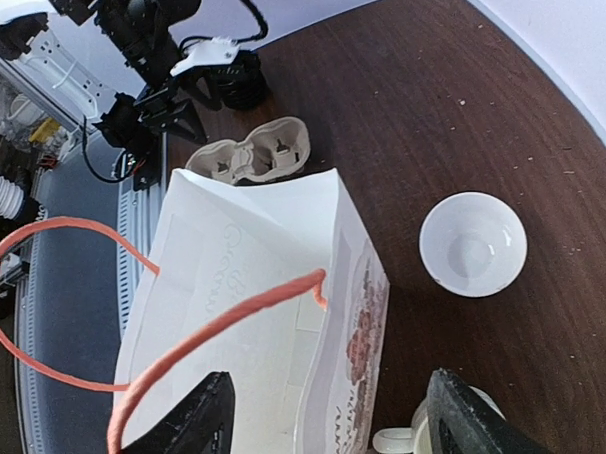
[request] How deep is the white bowl at (472, 234) relative to the fingertips, in the gripper's pointing direction?
[reply] about 278 millimetres
[request] Looking down the gripper's axis, how far ahead of the tips is the ceramic mug?
[reply] about 96 millimetres
[request] How far above or below the gripper's pointing line does the ceramic mug sit in the in-hand camera?
[reply] 218 millimetres down
[request] Please say whether the white bowl at (472, 234) lies to the right of the robot's hand. Reply YES or NO.
[reply] YES
